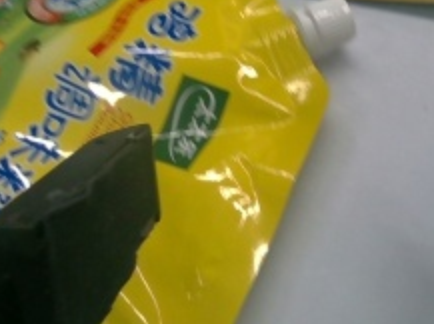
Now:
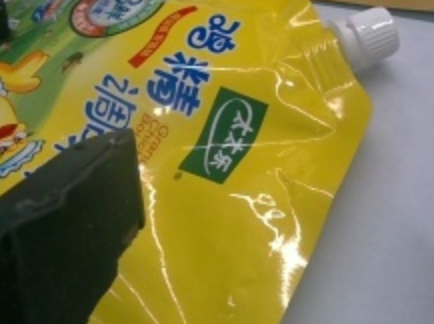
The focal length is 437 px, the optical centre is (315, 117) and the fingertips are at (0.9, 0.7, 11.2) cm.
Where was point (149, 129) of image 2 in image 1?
[113, 117]
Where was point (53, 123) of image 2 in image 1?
[12, 113]
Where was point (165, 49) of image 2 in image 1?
[125, 36]
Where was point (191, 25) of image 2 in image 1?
[151, 11]
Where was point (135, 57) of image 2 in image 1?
[95, 44]
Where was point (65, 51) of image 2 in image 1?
[20, 38]
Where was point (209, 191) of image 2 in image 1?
[174, 176]
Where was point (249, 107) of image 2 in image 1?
[211, 94]
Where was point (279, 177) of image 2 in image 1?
[241, 161]
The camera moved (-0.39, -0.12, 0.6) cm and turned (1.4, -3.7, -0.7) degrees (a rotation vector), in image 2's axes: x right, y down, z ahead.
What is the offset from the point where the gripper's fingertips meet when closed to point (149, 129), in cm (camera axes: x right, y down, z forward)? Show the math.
In image 1: (113, 117)
Lens distortion: small
Corrected for the turn = (113, 117) rotated by (-1.4, 3.7, 0.7) degrees = (146, 125)
Disparity in y = 125 - 129 = -4 px, too small to triangulate
Depth: about 15.2 cm
Right of the camera = (x - centre x) * depth / focal length = (149 - 315) * 15.2 / 437 = -5.8 cm
Down from the camera = (y - centre y) * depth / focal length = (129 - 117) * 15.2 / 437 = 0.4 cm
Offset = (right, down, depth) - fingertips = (-5.8, 0.4, 15.2) - (0.9, 0.7, 11.2) = (-6.7, -0.3, 4.0) cm
Between the fingers? no
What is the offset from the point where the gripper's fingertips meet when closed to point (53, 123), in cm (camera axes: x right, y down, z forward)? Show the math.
In image 1: (12, 113)
Lens distortion: small
Corrected for the turn = (12, 113) rotated by (-1.4, 3.7, 0.7) degrees = (52, 120)
Disparity in y = 120 - 123 = -3 px, too small to triangulate
Depth: about 15.7 cm
Right of the camera = (x - centre x) * depth / focal length = (53 - 315) * 15.7 / 437 = -9.4 cm
Down from the camera = (y - centre y) * depth / focal length = (123 - 117) * 15.7 / 437 = 0.2 cm
Offset = (right, down, depth) - fingertips = (-9.4, 0.2, 15.7) - (0.9, 0.7, 11.2) = (-10.3, -0.5, 4.5) cm
Between the fingers? no
